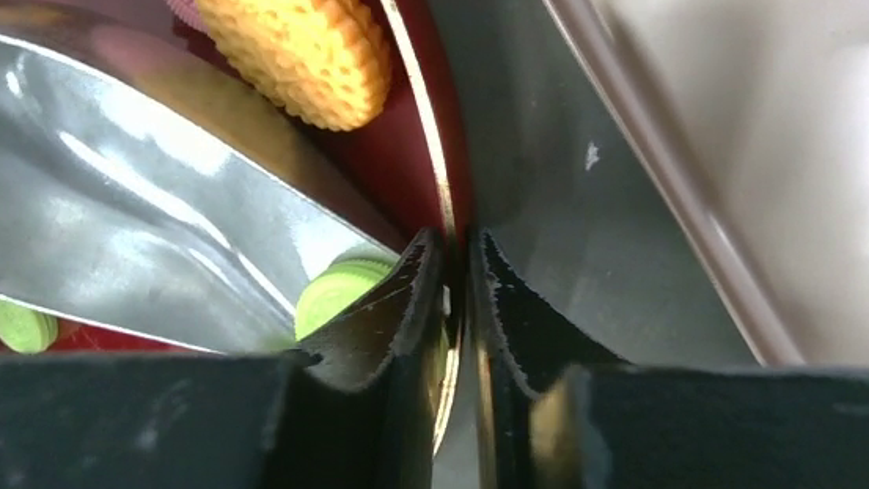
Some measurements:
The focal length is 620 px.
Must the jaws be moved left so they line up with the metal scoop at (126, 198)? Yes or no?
Yes
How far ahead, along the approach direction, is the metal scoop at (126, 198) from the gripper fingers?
About 1.7 cm
